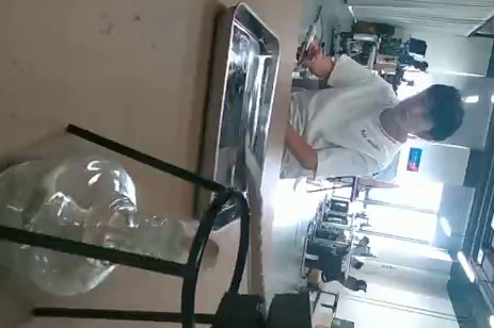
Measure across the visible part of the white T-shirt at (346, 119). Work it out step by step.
Actual size: about 37.9 cm
Edge pixels: (305, 139), (395, 97)
Size in the image = sqrt((395 - 305)^2 + (139 - 97)^2) = 99 px
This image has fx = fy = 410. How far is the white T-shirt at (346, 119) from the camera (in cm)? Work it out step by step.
Distance = focal length * actual size / size in the image = 410 * 37.9 / 99 = 157.0 cm
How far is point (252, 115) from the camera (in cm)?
61.7
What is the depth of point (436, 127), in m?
1.37
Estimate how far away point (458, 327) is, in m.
5.62
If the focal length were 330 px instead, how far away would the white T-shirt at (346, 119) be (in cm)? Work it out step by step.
Distance = focal length * actual size / size in the image = 330 * 37.9 / 99 = 126.3 cm
